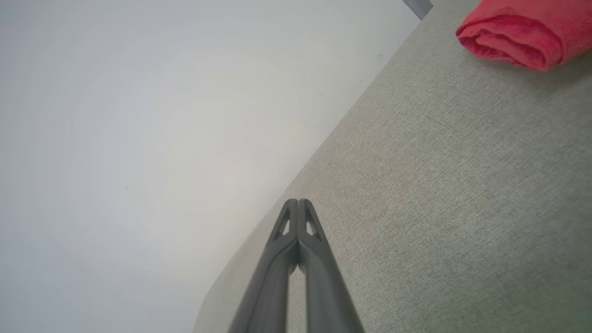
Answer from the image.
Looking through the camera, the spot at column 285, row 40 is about 0.497 meters away.
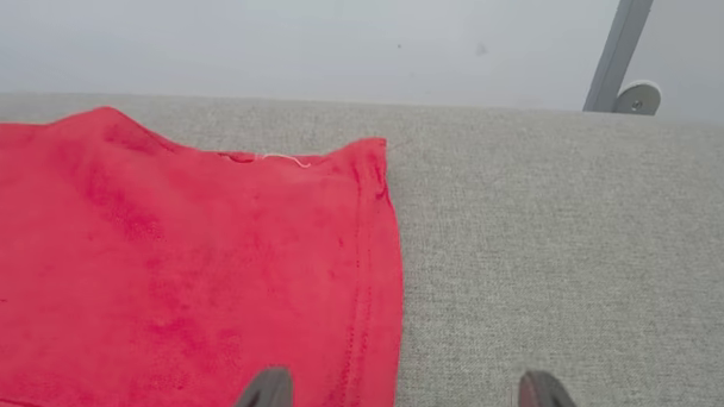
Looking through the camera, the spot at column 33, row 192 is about 0.266 meters away.
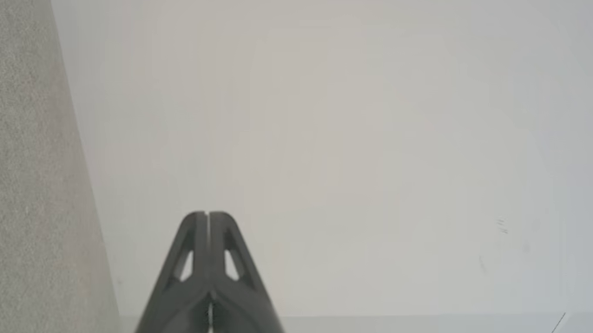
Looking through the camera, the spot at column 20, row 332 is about 0.236 meters away.
